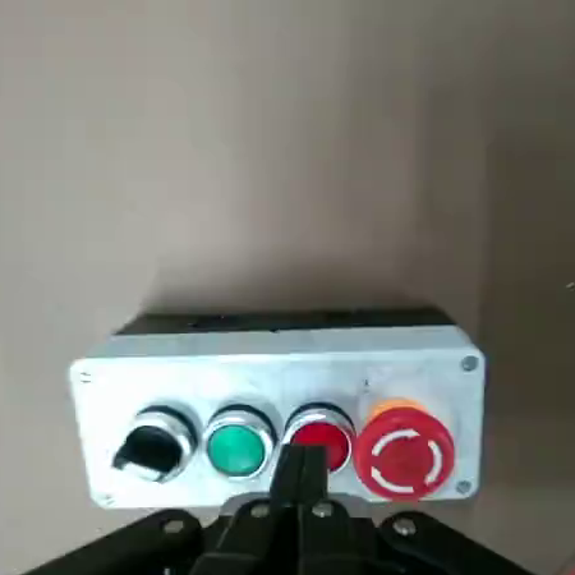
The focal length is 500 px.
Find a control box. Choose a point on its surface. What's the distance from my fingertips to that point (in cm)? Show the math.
Where the fingertips would meet: pixel (306, 470), depth ≈ 15.6 cm
Control box: pixel (191, 401), depth ≈ 20.4 cm
Forward = object depth - fingertip depth = 20.4 - 15.6 = 4.8 cm
Right of the fingertips ≈ -5.0 cm
Down from the fingertips ≈ -1.3 cm
Total distance = √(forward² + right² + down²) = √(4.8² + (-5.0)² + (-1.3)²) = 7.1 cm
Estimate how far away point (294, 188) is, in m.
0.247
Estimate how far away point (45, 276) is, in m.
0.259
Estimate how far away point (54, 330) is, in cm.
26.6
